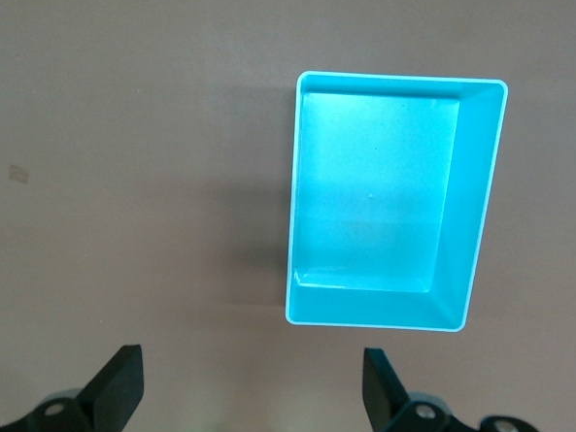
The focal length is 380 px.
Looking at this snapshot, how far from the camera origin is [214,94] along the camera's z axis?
1.739ft

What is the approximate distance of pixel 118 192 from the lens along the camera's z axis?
0.562 m

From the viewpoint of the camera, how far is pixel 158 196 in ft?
1.850

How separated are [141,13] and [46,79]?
0.167m

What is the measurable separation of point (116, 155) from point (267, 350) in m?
0.391

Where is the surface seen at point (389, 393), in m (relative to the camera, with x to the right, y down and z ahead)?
(0.031, 0.055, 0.115)

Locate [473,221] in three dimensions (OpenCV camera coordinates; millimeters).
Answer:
(238, 8, 485)

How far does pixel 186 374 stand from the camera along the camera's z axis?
63.5cm

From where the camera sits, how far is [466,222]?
501 millimetres

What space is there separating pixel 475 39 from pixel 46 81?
0.600 meters

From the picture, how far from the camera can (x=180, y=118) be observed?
538 millimetres

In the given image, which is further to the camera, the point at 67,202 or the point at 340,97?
the point at 67,202

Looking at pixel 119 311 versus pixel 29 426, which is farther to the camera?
pixel 119 311

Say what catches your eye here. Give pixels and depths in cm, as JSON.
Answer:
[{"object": "blue box", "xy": [388, 202], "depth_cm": 56.7}]

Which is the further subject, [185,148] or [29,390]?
[29,390]

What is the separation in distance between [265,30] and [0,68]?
1.241 feet

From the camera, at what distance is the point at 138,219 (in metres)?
0.572

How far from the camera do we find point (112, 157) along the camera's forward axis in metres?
0.550
